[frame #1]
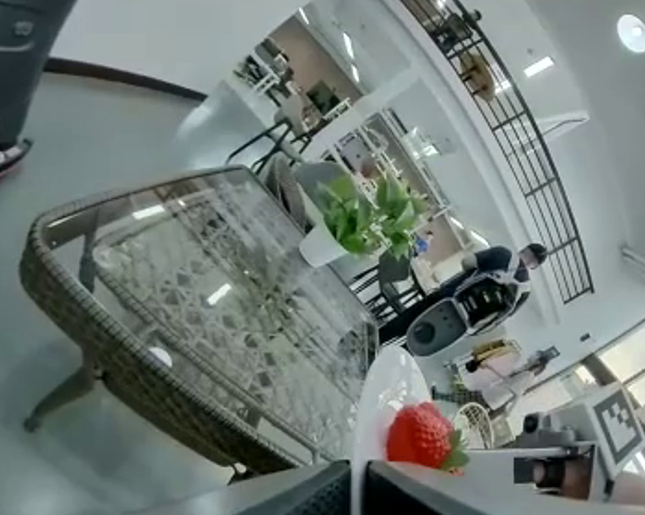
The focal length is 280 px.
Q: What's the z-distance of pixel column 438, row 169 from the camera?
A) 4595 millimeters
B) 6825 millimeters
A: A
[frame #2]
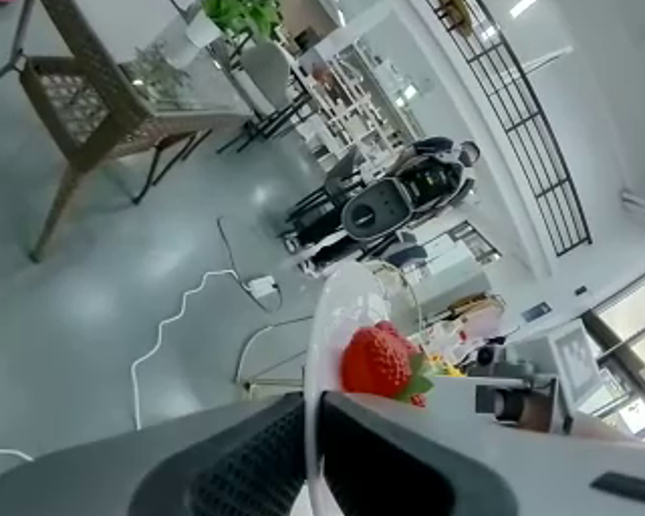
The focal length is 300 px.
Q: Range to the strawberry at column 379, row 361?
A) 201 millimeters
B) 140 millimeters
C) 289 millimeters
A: B
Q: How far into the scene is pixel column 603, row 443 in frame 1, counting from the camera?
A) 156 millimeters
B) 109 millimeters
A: B
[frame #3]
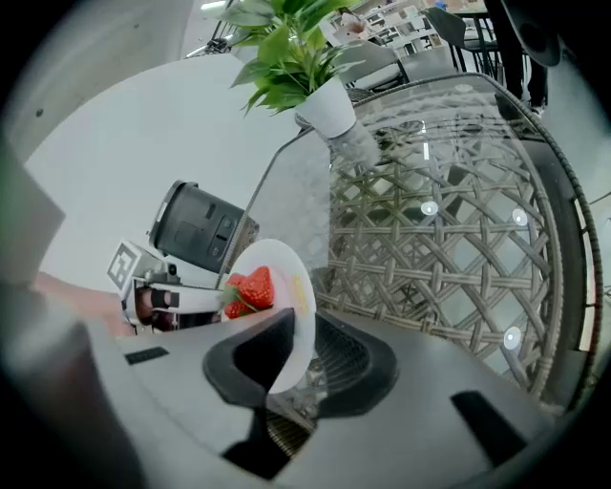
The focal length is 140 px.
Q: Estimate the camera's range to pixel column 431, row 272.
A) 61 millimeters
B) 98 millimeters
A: B
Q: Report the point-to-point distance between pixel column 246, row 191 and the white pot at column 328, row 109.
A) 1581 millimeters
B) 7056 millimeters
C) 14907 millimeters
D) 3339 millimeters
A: A
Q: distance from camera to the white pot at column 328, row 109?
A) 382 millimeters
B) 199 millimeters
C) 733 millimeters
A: B
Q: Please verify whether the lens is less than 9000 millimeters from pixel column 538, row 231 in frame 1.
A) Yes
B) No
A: A
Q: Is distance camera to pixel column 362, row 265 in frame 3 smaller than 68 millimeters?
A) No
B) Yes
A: A
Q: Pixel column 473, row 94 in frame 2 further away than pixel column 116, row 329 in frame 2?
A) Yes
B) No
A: A
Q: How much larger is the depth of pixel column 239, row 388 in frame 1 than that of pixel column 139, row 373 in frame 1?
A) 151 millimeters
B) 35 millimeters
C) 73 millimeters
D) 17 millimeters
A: C
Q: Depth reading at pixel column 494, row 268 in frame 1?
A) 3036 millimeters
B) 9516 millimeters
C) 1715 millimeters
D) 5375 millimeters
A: C
